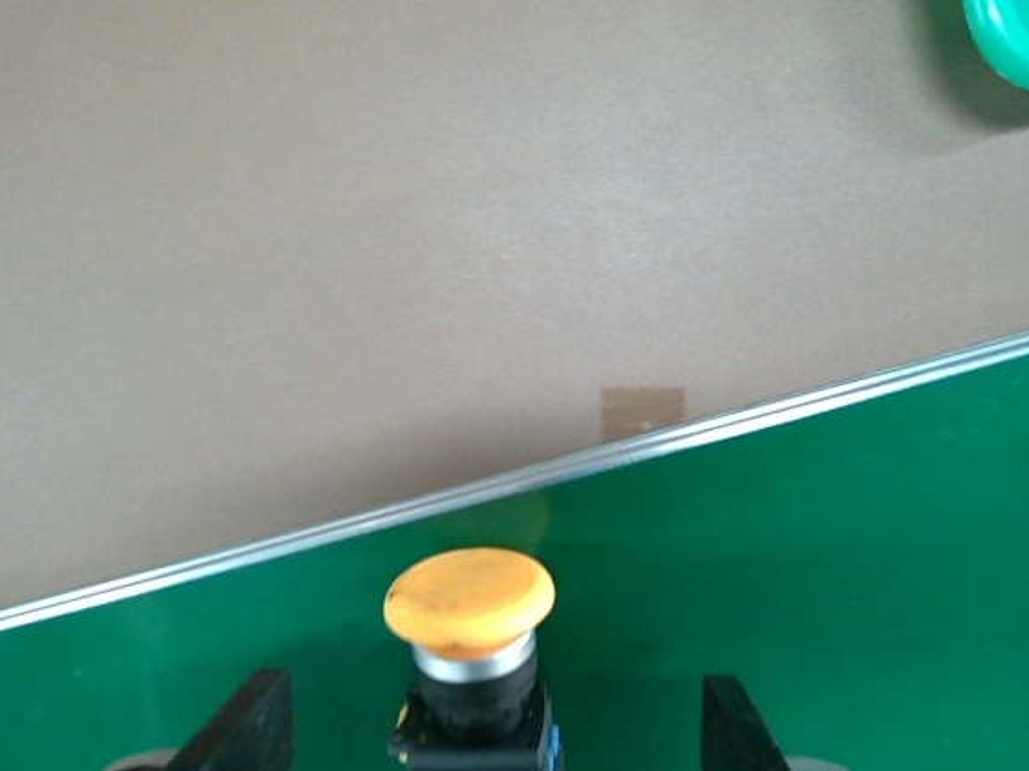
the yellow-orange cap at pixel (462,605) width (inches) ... 1.5
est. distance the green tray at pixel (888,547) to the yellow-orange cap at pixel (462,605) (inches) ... 4.2
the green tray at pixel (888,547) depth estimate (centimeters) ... 17.5
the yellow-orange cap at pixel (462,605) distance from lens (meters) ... 0.154
